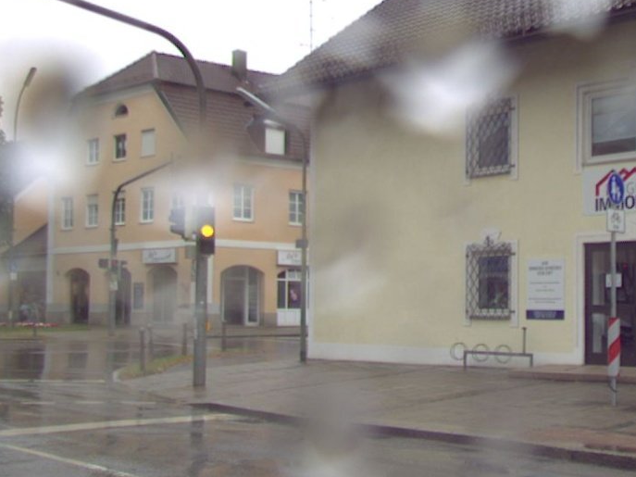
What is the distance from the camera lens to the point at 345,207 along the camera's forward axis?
20753 millimetres

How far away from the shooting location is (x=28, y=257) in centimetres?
5297

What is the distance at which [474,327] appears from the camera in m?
17.8

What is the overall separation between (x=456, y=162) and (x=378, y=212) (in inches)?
94.5

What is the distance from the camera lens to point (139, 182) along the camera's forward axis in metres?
45.7

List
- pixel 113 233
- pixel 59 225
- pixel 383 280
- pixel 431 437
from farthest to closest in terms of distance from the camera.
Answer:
pixel 59 225 > pixel 113 233 > pixel 383 280 > pixel 431 437

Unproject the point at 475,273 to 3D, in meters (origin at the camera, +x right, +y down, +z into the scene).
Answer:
(3.12, 0.67, 17.99)

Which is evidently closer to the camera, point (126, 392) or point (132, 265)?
point (126, 392)

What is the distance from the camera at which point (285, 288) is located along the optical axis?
44769 mm

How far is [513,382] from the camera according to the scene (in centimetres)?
1543

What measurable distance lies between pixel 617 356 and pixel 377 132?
31.7 ft

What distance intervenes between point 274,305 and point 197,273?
166 inches

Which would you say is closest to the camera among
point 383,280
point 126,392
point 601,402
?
point 601,402

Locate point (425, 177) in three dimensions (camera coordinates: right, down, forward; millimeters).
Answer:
(2257, -1221, 19040)

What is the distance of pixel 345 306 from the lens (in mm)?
20643

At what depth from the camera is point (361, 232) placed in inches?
801

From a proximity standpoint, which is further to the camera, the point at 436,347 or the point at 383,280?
the point at 383,280

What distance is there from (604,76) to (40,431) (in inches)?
425

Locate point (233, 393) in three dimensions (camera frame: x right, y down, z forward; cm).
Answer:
(-136, 250, 1544)

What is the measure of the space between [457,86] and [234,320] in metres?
31.9

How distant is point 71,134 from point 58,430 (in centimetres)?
4075

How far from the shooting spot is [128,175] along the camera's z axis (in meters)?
46.3
